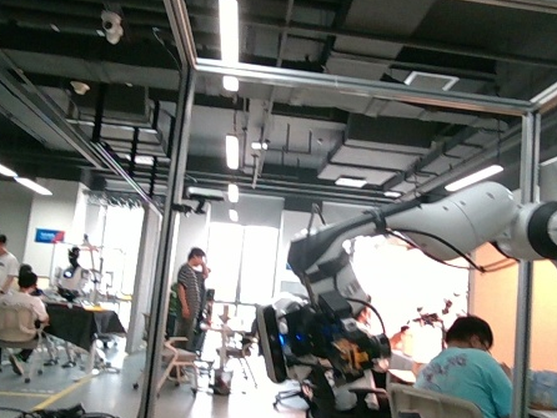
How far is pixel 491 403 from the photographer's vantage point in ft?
7.117

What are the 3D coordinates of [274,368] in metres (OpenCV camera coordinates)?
(-0.006, 0.237, 0.704)

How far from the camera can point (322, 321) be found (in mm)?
714

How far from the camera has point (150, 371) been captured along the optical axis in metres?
1.418

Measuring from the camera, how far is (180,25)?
141.5 cm

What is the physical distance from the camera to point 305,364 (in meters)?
0.700

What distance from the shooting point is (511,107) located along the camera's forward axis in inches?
64.82

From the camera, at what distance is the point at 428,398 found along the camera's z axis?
1956 mm

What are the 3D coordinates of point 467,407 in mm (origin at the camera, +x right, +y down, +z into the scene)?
(756, 793, 1868)

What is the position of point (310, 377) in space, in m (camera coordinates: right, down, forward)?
(0.047, 0.249, 0.699)

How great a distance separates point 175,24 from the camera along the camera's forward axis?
140.9cm

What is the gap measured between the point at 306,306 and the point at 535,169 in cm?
124.3

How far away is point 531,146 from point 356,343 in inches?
50.56

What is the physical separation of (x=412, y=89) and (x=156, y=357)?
1.206 meters

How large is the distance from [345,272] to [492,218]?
0.860ft

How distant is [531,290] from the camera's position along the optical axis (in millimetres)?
1565
